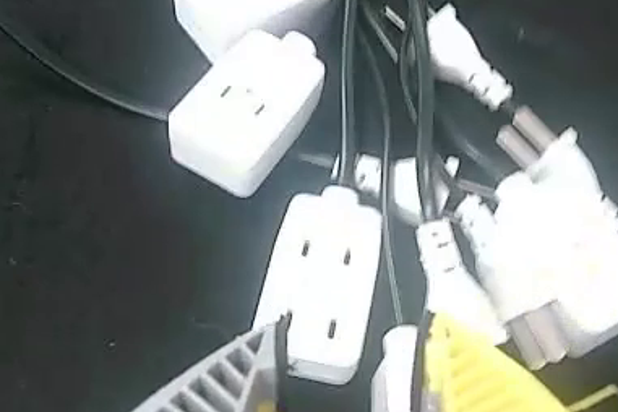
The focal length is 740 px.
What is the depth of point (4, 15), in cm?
25.2
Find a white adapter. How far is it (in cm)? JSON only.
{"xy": [248, 111], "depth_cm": 22.0}
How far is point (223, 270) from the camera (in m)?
0.223
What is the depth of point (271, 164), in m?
0.227
